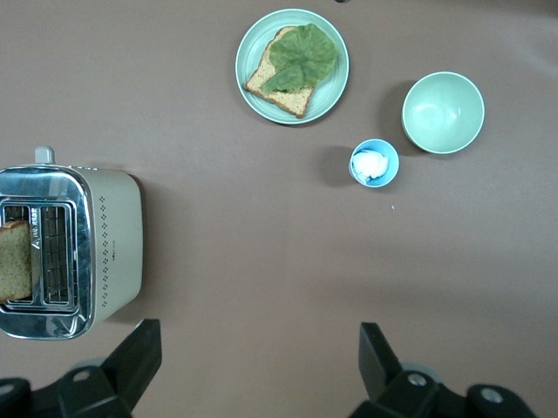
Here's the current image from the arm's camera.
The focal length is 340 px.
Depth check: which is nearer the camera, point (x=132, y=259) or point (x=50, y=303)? point (x=50, y=303)
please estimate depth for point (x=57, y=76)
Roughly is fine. 0.63 m
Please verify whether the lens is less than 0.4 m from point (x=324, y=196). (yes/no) no
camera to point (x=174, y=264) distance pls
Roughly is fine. 0.65 m
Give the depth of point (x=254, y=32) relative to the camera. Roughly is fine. 0.60 m
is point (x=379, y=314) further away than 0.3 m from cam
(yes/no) yes
